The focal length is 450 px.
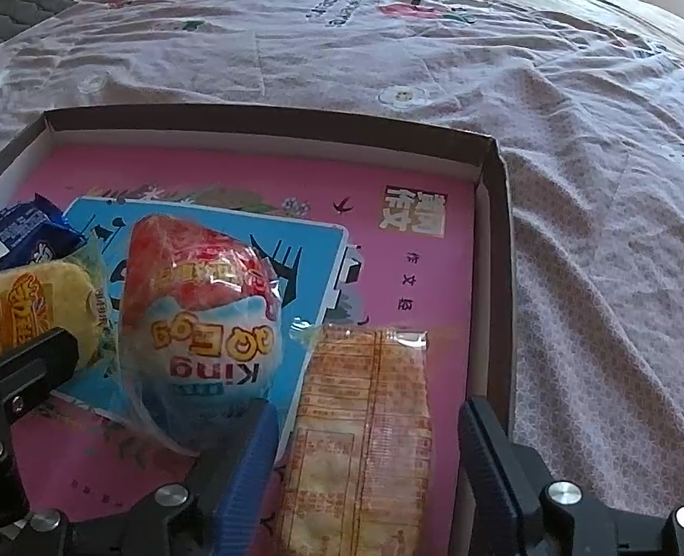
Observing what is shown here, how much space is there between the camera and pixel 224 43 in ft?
1.182

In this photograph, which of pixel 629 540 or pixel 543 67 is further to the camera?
pixel 543 67

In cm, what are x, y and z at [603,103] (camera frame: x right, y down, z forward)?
(21.3, -14.7, 30.3)

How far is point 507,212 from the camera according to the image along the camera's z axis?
0.173 meters

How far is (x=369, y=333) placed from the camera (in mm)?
140

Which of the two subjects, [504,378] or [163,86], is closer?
[504,378]

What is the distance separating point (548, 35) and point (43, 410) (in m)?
0.579

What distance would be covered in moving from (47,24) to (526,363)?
0.772m

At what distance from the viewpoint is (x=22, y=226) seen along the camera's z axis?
0.184 meters

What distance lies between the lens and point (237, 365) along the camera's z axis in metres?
0.121

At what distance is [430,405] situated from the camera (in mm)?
150

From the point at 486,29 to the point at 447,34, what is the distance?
7.0cm

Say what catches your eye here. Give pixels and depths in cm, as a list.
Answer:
- bed (630, 163): 24.9 cm
- shallow box tray (496, 294): 16.1 cm

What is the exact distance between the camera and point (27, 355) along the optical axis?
0.114 meters

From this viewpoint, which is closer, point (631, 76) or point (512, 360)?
point (512, 360)

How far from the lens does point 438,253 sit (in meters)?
0.197

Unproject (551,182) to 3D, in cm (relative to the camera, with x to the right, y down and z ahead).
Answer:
(11.7, -5.5, 22.8)

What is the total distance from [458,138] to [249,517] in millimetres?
198
